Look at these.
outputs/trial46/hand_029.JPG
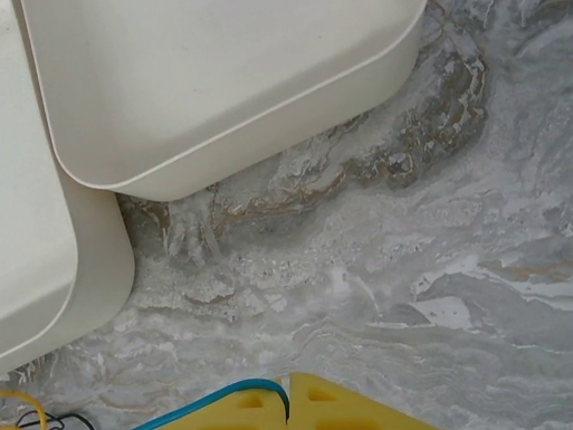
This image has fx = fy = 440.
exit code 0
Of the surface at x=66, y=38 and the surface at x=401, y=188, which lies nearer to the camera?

The surface at x=401, y=188 sits closer.

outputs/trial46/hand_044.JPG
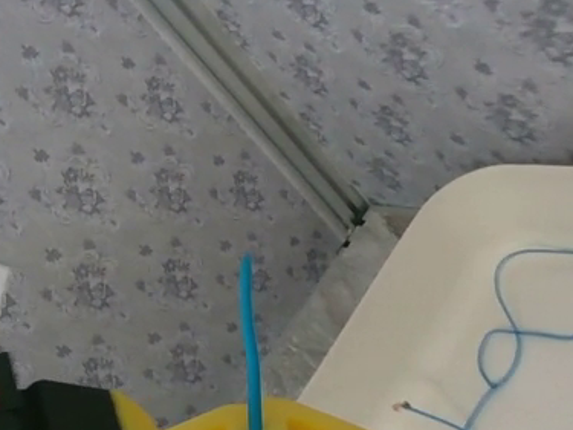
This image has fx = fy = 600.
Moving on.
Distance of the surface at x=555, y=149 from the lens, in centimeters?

42.1 centimetres from the camera.

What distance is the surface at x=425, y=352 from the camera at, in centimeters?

About 43.6 centimetres from the camera.

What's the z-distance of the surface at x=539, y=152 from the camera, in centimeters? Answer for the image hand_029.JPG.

Close to 27.3 centimetres.

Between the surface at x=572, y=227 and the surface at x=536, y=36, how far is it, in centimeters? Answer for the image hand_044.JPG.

Straight line: 13.5 centimetres.

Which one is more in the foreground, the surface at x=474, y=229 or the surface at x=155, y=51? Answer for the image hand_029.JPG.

It's the surface at x=474, y=229.

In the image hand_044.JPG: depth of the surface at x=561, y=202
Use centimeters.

40.4 centimetres, roughly.

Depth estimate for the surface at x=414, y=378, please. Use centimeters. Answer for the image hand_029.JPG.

26.7 centimetres.

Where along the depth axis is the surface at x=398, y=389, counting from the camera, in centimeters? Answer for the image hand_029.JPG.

About 26.9 centimetres from the camera.

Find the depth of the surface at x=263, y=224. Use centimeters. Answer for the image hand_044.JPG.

63.3 centimetres or so.

